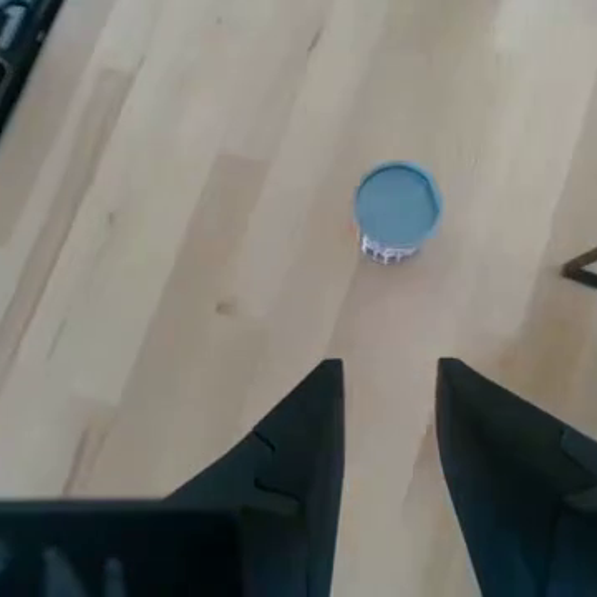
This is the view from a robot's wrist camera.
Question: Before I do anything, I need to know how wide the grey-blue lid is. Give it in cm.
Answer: Probably around 6.1 centimetres.

